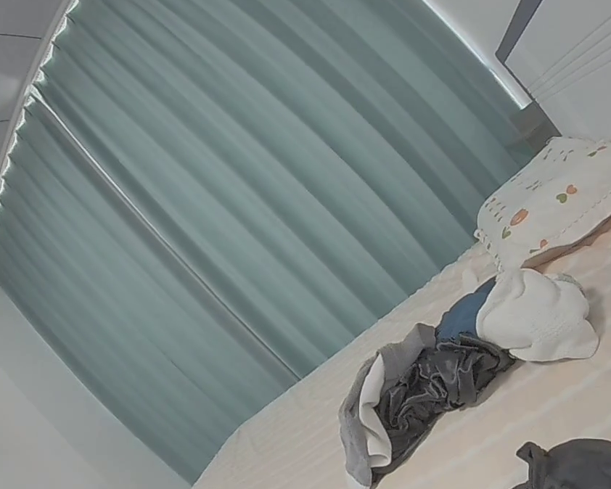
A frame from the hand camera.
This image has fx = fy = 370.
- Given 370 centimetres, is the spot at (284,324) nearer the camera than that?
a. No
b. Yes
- b. Yes
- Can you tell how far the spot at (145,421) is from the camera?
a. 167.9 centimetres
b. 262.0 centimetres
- b. 262.0 centimetres
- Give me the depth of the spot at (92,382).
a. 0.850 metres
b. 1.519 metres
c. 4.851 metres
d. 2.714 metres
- d. 2.714 metres
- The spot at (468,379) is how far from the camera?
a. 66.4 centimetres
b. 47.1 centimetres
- b. 47.1 centimetres
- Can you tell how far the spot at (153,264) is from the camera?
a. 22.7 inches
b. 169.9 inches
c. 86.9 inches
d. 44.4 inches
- c. 86.9 inches
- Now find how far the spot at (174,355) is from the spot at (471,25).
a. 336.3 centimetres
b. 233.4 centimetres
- b. 233.4 centimetres
